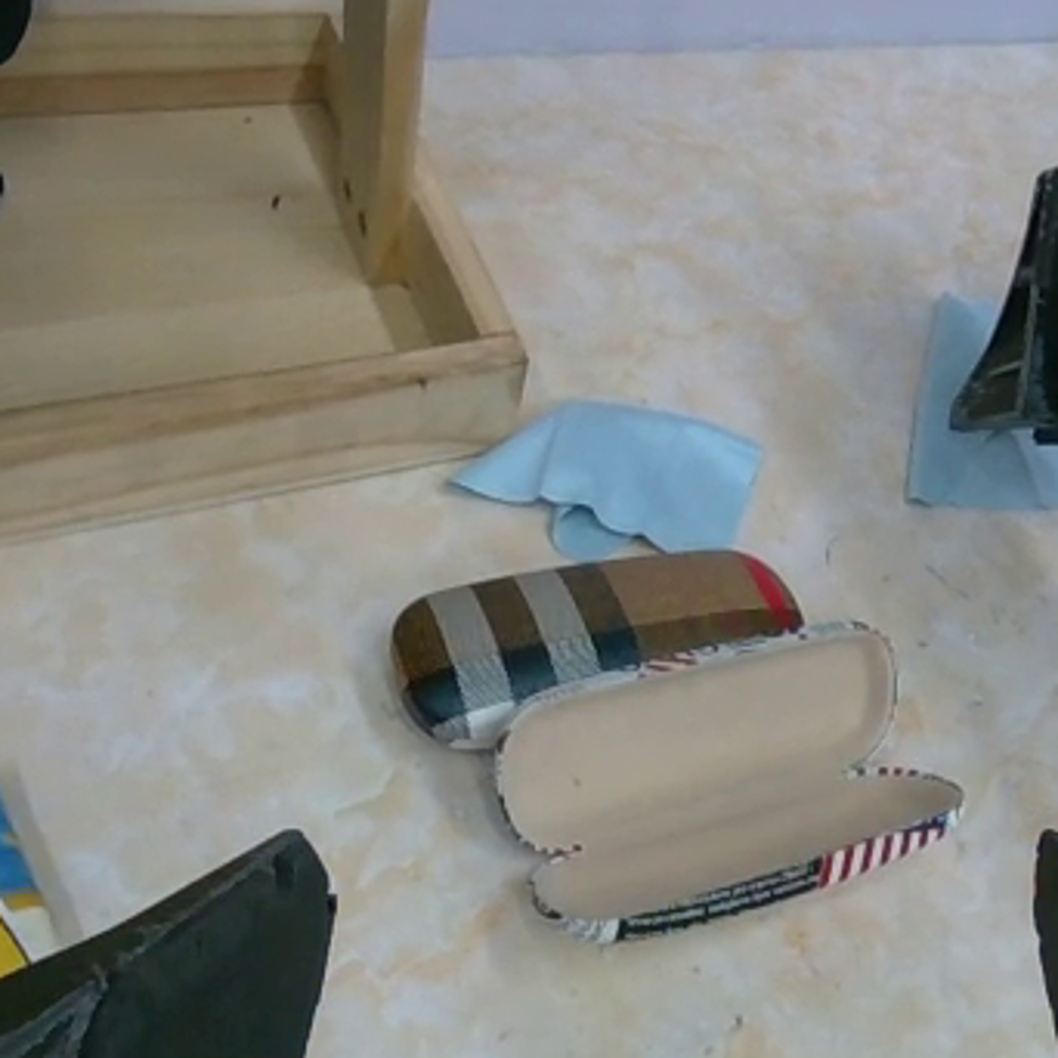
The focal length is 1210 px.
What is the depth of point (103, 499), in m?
0.434
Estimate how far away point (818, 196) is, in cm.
65.5
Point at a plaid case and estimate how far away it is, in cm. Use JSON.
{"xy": [477, 648], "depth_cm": 42.2}
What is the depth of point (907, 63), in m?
0.744
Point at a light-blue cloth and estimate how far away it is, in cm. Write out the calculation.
Position in the image: (629, 474)
Opposite edges: (453, 482), (753, 482)
Size in pixels = 753 − 453 = 300 px
True size ≈ 13.0 cm
Distance = focal length × true size ÷ size in pixels = 1210 × 13.0 ÷ 300 = 52.4 cm
